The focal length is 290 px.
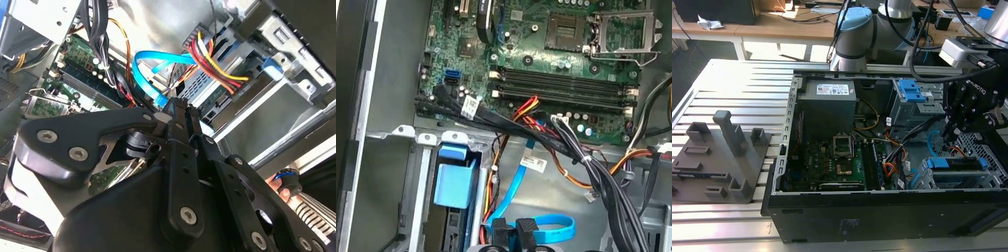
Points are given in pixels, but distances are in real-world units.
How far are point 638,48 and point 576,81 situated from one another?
0.08m

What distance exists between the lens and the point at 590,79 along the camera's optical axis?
1.043 ft

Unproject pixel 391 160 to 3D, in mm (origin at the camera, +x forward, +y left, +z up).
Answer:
(290, 115, -35)

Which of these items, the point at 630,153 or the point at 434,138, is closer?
the point at 434,138

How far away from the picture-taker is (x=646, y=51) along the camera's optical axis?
0.30 metres

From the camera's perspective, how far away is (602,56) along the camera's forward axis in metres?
0.33

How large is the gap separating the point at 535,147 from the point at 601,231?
5.06 inches

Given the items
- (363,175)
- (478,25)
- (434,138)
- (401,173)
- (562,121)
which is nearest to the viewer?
(434,138)

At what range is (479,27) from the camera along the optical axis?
26.4 centimetres

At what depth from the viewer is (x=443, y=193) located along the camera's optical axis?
185 mm

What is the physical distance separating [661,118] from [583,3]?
0.518ft

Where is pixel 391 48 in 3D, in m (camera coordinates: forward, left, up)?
(0.249, 0.099, 0.068)

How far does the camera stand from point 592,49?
32.4 centimetres

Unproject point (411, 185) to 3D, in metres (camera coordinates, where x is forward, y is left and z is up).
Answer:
(0.339, 0.110, -0.070)

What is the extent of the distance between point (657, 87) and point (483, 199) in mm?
235

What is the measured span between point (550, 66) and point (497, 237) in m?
0.23

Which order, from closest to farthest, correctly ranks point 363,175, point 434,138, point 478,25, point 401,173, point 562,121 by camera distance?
point 434,138, point 363,175, point 478,25, point 562,121, point 401,173

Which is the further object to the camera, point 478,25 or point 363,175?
point 478,25

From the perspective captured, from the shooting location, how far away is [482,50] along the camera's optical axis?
33.0 cm

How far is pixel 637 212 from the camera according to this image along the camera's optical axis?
0.813 feet

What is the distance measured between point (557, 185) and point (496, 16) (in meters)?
0.20

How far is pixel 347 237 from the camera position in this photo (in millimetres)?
175

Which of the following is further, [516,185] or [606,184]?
[516,185]
